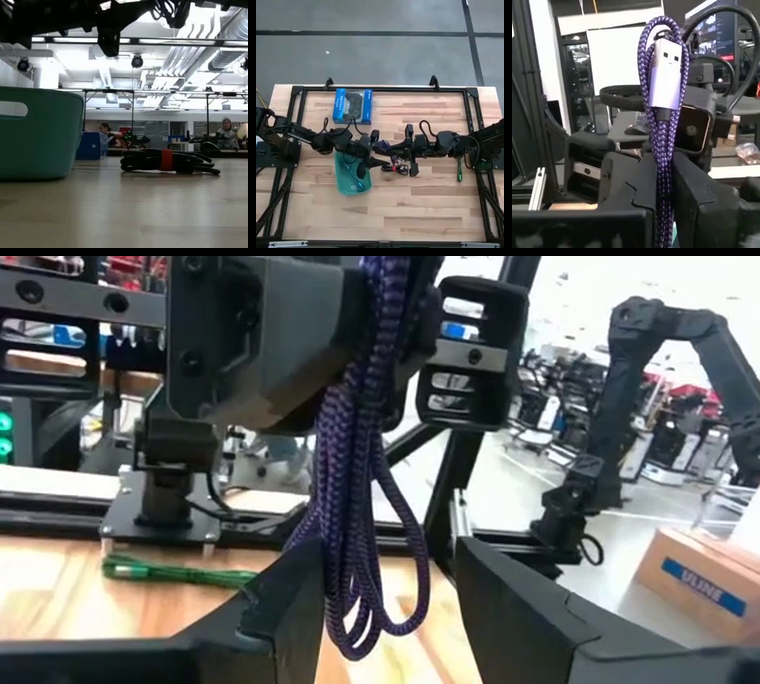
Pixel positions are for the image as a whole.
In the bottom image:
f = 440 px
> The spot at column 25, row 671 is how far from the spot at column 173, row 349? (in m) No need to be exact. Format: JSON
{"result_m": 0.12}
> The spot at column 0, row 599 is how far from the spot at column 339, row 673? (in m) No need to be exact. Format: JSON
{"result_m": 0.31}
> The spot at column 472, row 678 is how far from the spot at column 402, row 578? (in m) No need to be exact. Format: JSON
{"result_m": 0.17}
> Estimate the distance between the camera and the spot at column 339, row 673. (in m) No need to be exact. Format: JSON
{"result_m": 0.39}
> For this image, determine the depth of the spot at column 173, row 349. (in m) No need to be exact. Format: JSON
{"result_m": 0.13}
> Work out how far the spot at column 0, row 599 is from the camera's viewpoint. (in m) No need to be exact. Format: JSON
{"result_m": 0.37}
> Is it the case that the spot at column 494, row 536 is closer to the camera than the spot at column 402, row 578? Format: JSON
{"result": false}
